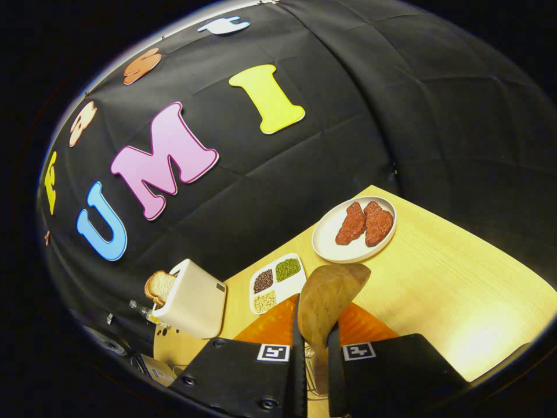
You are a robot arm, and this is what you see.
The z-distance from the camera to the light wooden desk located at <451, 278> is 17.1 cm.
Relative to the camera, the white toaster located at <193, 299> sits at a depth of 38.8 cm.
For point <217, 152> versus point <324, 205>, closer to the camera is point <217, 152>.
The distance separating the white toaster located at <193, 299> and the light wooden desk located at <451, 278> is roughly 55.0 cm.
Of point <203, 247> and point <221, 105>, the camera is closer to point <221, 105>.
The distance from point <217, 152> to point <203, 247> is 38.5 cm.
